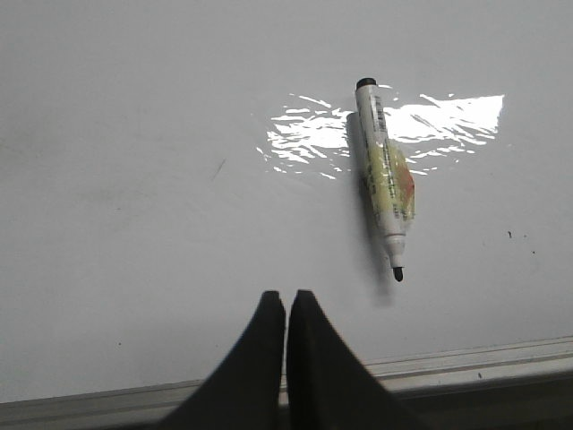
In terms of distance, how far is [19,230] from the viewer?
0.264 m

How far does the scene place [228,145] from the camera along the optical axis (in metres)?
0.292

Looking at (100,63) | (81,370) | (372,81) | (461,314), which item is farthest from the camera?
(100,63)

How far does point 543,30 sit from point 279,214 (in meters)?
0.245

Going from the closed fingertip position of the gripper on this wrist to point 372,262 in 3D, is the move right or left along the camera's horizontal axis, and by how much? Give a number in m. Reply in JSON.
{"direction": "right", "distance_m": 0.052}

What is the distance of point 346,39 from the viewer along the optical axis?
0.325 metres

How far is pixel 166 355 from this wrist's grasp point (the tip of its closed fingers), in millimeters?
152

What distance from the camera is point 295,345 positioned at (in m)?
0.093

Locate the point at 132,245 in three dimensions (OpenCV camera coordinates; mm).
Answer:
(-92, 28, 264)

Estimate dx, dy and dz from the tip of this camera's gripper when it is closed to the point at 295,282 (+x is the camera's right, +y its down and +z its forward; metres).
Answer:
(0.005, 0.017, 0.145)

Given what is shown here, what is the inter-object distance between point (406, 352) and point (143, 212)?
0.175 metres

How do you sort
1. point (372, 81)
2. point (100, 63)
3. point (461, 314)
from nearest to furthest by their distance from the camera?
point (461, 314) → point (372, 81) → point (100, 63)

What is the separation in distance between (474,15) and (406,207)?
173 mm

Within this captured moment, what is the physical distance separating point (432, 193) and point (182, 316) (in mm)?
172

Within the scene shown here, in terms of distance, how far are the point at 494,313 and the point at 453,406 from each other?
2.27 inches

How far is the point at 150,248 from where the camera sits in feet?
0.866

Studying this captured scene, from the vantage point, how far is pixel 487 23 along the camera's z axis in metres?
0.334

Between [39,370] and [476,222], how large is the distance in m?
0.266

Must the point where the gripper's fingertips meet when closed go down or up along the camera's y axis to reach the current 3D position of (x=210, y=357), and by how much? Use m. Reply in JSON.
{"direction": "down", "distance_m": 0.055}

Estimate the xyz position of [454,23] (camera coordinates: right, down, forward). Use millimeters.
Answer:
(125, -130, 333)

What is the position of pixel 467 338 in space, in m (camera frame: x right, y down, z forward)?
(0.104, 0.081, 0.257)

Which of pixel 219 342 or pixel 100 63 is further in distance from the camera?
pixel 100 63

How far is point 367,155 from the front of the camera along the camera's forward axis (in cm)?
27.4

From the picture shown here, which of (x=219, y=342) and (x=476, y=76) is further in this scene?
(x=476, y=76)

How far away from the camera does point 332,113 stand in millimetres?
304

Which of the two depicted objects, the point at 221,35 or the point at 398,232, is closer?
the point at 398,232

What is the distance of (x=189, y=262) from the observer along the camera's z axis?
262mm
